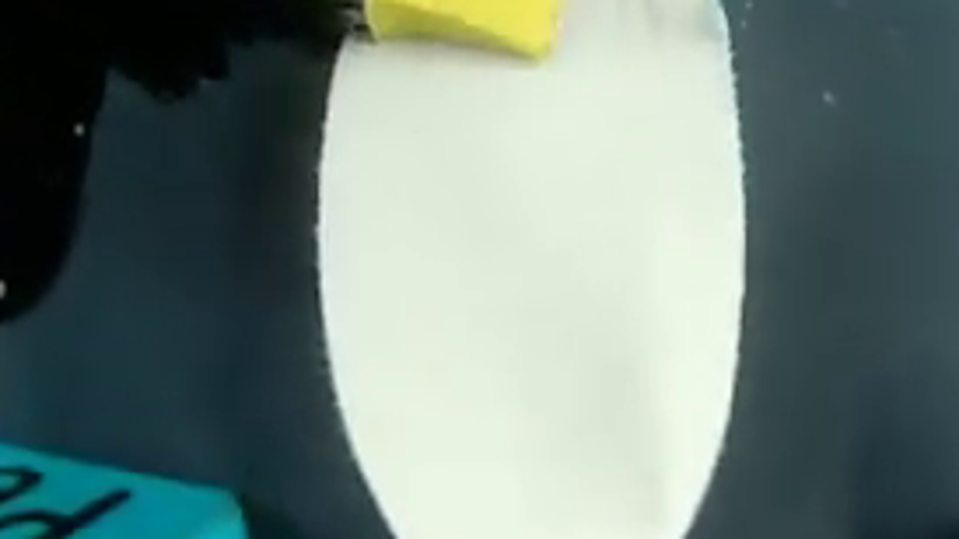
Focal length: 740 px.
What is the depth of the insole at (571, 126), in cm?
14.5
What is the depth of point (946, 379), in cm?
30.7
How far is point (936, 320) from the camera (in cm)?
30.4
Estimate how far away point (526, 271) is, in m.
0.140
